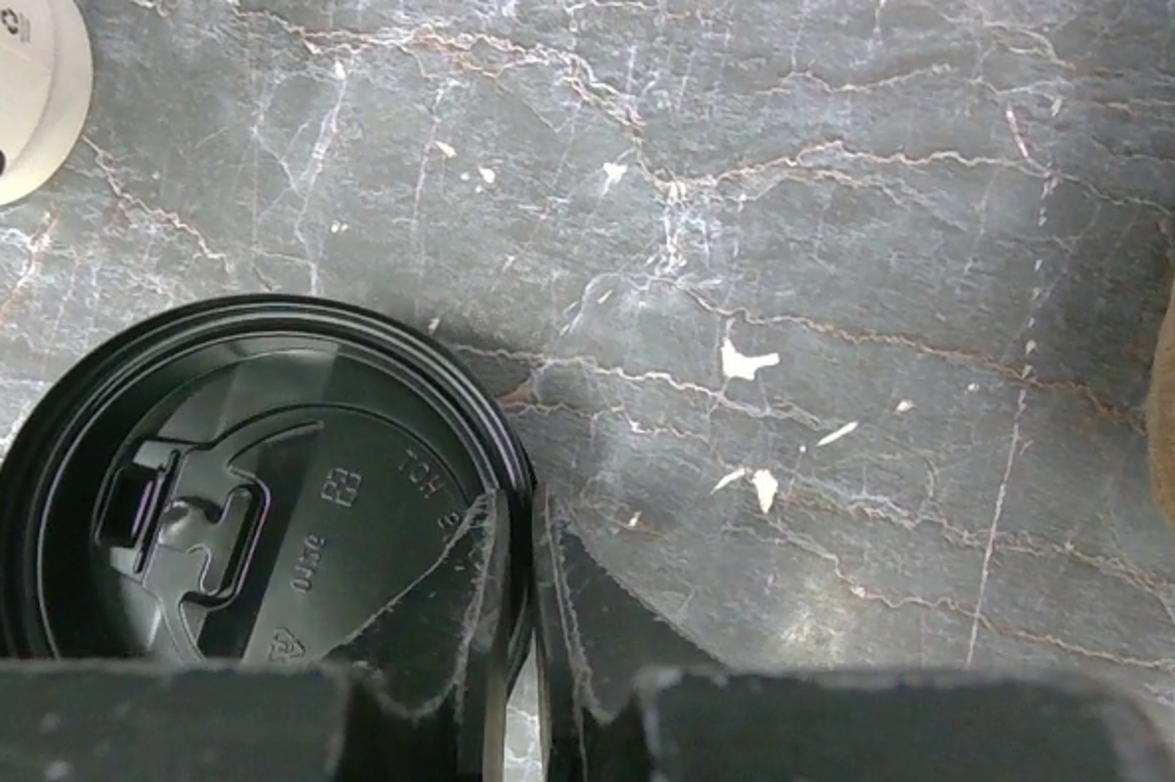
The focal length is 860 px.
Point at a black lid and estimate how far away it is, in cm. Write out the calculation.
Pixel: (253, 461)
Edges: (0, 470), (531, 492)
Apparent size = √((531 - 0)² + (492 - 470)²) = 531 px
True size ≈ 9.2 cm
Distance = focal length × true size / apparent size = 860 × 9.2 / 531 = 14.9 cm
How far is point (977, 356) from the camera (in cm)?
16.1
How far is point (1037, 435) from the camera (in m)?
0.159
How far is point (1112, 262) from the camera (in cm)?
15.6
